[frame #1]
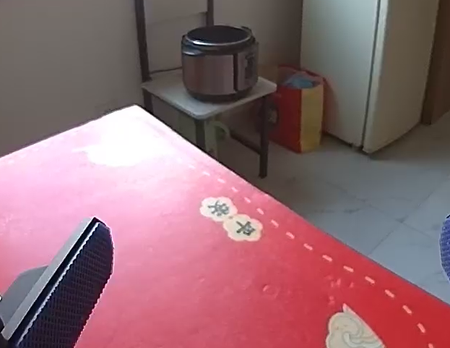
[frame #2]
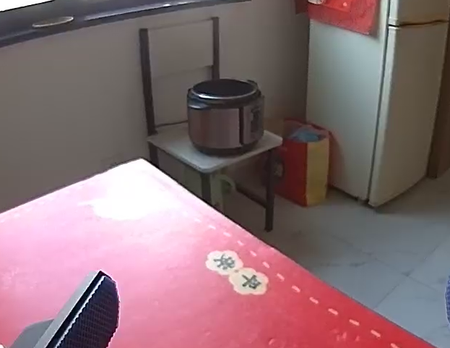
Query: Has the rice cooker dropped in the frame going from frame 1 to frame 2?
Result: Yes.
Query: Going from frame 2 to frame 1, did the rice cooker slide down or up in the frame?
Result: Up.
